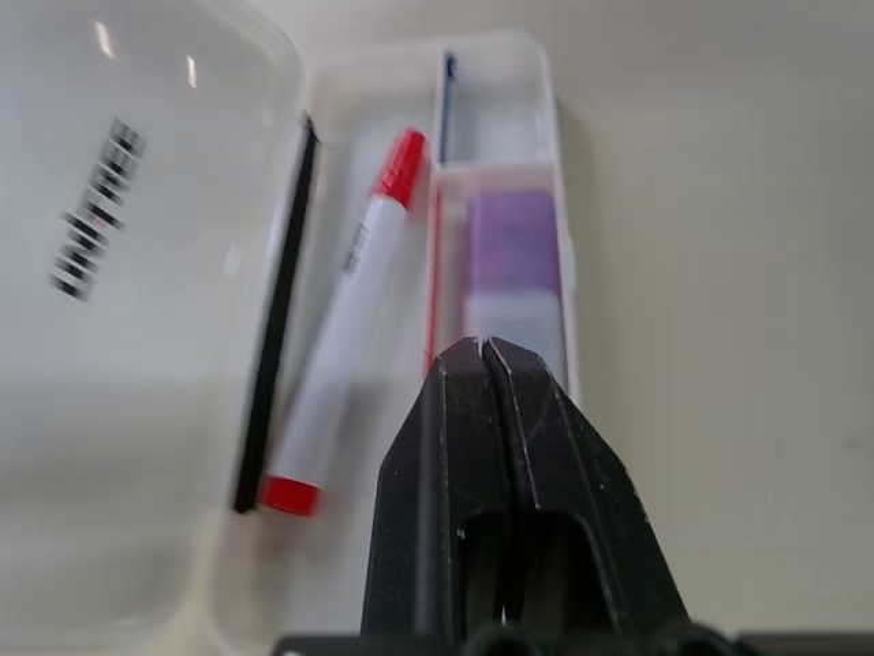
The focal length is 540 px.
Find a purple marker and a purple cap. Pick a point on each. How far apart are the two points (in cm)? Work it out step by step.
Purple marker: pixel (514, 283), depth: about 14.3 cm
Purple cap: pixel (514, 239), depth: about 15.0 cm
Difference in the image plane: about 1.3 cm
Depth difference = 15.0 - 14.3 = 0.7 cm
Straight-line distance = sqrt(difference in the image plane^2 + depth difference^2) = sqrt(1.3^2 + 0.7^2) = 1.5 cm
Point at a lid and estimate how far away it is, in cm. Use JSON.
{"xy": [150, 129], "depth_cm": 15.3}
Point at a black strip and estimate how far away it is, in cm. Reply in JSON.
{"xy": [265, 381], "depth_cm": 15.0}
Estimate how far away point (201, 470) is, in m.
0.14
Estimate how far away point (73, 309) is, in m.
0.13
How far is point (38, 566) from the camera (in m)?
0.11
